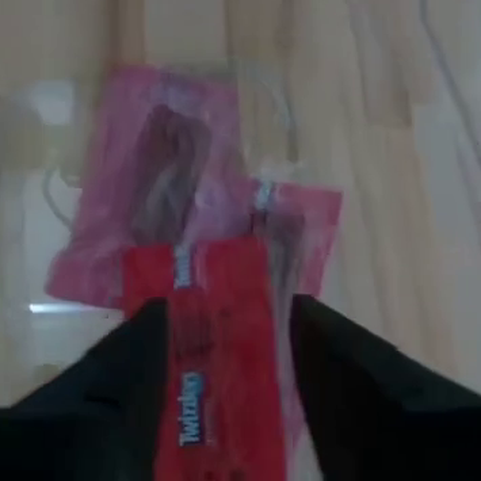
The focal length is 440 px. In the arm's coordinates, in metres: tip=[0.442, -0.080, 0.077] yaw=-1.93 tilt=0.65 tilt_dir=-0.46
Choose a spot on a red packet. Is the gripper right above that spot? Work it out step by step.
Red packet: at (220, 432)
Where the gripper would land: (192, 335)
Gap right in the picture ≈ 0.011 m
Gap up in the picture ≈ -0.034 m
Picture right, in the arm's axes = (cos(yaw), sin(yaw)) = (cos(-1.93), sin(-1.93)) = (-0.352, -0.936)
Picture up, in the arm's axes = (-sin(yaw), cos(yaw)) = (0.936, -0.352)
Move = gap right × picture right + gap up × picture up = 0.011 × (-0.352, -0.936) + (-0.034) × (0.936, -0.352) = (-0.036, 0.002) m
New position = tip + move = (0.442, -0.080) + (-0.036, 0.002) = (0.406, -0.078) m
Distance to move = √((-0.036)² + 0.002²) = 0.036 m
Lined up (within 0.02 m)? 0.036 ≥ 0.02, so no
